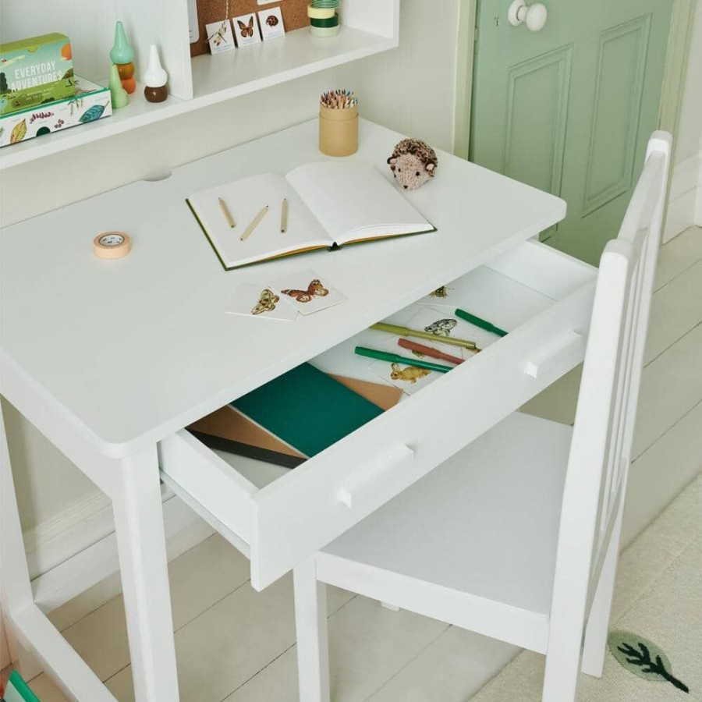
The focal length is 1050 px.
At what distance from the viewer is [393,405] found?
4.59ft

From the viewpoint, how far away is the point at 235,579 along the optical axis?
2.00 meters

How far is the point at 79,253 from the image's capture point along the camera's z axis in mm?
1478

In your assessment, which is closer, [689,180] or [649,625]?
[649,625]

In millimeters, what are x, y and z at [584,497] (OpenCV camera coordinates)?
(289, 181, 1297)

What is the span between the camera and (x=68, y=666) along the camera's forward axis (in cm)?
169

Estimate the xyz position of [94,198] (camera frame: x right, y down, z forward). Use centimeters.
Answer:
(-40, -24, 163)

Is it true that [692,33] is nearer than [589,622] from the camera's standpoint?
No

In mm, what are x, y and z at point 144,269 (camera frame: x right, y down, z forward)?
(-284, -112, 1442)

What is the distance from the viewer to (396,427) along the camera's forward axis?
1239 millimetres

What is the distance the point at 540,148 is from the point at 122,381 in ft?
4.80

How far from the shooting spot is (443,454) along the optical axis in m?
1.34

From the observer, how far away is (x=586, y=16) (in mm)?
2330

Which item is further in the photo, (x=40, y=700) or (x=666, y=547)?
(x=666, y=547)

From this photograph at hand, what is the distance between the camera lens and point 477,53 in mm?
2137

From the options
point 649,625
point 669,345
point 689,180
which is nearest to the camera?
point 649,625

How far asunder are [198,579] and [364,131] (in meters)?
0.90

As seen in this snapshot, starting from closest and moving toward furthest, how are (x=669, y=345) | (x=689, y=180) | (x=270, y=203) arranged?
1. (x=270, y=203)
2. (x=669, y=345)
3. (x=689, y=180)

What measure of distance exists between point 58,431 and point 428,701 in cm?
83

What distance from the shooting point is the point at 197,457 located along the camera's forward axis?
1.17 metres

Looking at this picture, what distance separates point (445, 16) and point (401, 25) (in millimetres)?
123

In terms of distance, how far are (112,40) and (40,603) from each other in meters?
0.99

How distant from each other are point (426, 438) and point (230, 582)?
0.84 meters
